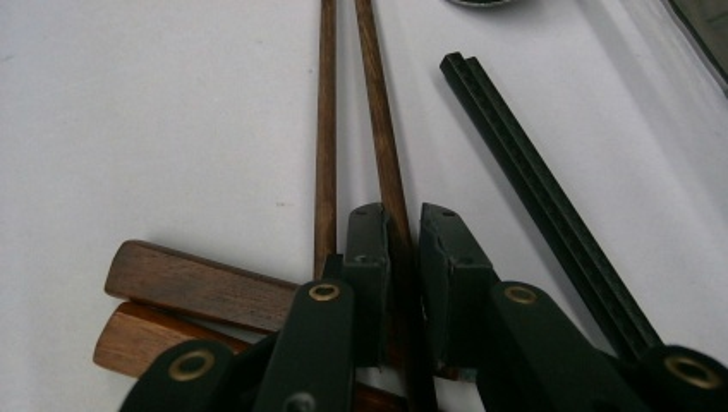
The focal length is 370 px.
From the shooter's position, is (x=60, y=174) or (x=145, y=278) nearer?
(x=145, y=278)

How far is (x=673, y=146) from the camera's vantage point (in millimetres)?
121

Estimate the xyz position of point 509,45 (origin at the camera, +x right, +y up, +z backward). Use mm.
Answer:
(52, 57, -132)

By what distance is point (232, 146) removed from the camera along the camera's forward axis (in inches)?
4.79

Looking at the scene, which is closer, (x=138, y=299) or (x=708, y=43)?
(x=138, y=299)

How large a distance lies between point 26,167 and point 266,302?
0.09m

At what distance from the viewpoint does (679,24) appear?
133 mm

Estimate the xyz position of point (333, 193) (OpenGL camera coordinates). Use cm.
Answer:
(-0.9, 0.4, -11.6)

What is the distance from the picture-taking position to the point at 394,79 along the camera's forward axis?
0.421ft

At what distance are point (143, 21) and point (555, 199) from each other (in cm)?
15.5

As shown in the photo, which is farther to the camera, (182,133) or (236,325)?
(182,133)

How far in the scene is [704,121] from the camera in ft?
0.41

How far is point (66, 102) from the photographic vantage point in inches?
4.98

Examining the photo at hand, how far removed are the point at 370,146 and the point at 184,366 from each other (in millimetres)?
85

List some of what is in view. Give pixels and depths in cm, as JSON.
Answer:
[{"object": "chopsticks", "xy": [378, 136], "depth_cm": 12.0}]

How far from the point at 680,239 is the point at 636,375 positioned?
84mm

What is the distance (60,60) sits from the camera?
0.430 ft

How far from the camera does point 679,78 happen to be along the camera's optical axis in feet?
0.42
